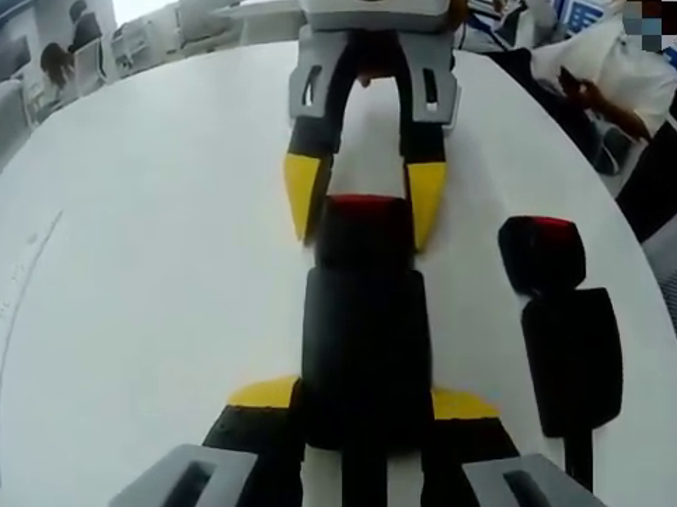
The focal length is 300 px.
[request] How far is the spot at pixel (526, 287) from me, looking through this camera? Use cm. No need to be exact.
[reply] 14 centimeters.
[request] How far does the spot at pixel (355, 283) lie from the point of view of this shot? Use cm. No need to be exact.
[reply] 12 centimeters.
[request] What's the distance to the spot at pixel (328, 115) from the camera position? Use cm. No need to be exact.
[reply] 16 centimeters.
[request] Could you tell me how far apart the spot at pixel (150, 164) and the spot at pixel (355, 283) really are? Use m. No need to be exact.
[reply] 0.24 meters.
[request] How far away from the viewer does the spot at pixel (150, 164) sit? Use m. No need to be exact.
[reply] 0.24 meters.
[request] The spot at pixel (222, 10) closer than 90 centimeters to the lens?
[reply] No.
